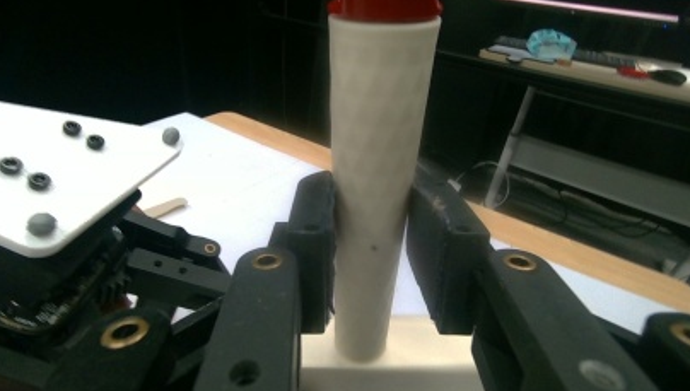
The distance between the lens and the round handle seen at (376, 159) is 8.5 cm.
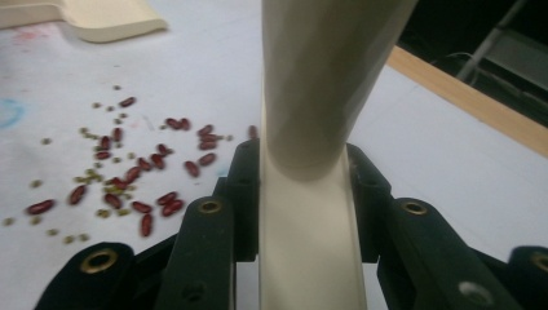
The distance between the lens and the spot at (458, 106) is 33.1 cm.
